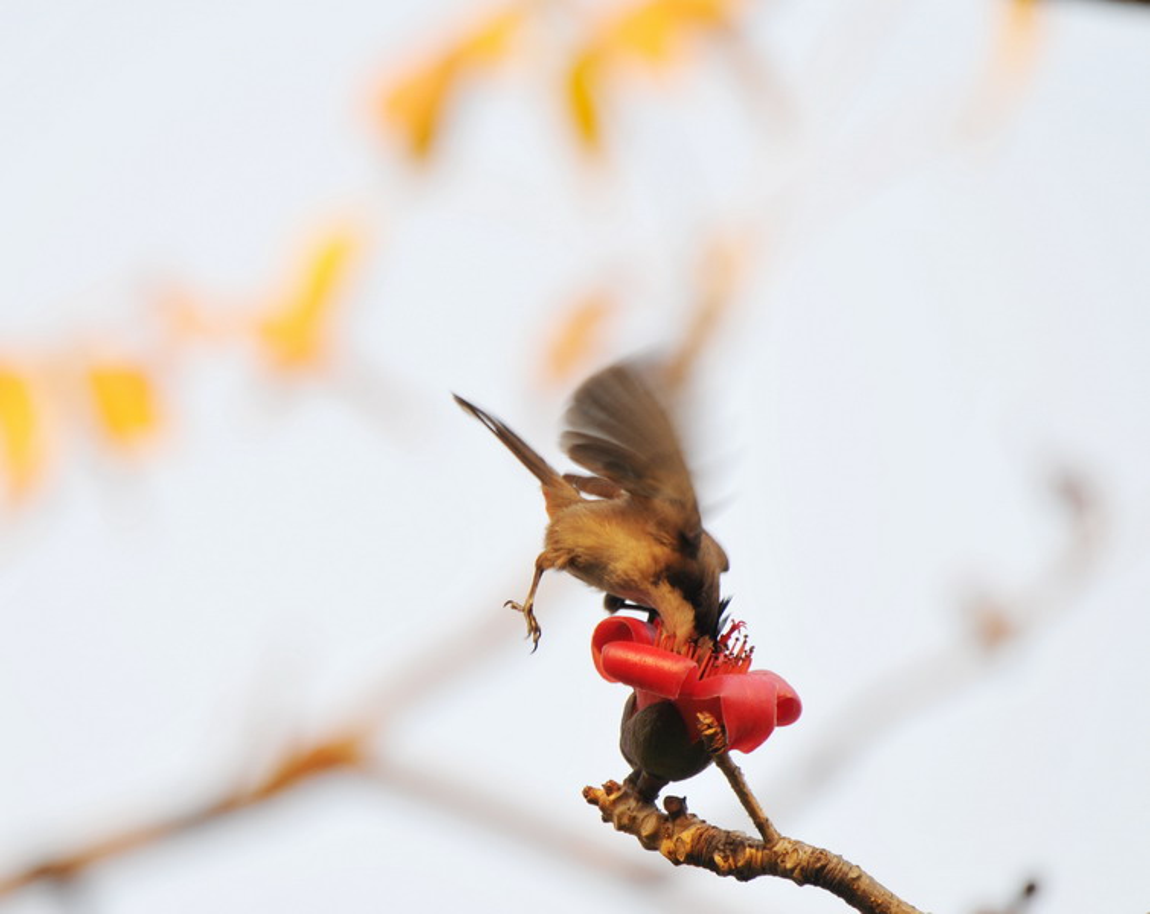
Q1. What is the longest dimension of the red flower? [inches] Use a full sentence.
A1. The overall length of the red flower works out to 3.8 inches.

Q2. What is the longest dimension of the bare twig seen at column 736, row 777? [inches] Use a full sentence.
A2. The overall length of the bare twig seen at column 736, row 777 works out to 2.5 inches.

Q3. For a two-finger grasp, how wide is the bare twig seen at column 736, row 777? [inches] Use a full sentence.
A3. The true width of the bare twig seen at column 736, row 777 is 0.3 inches.

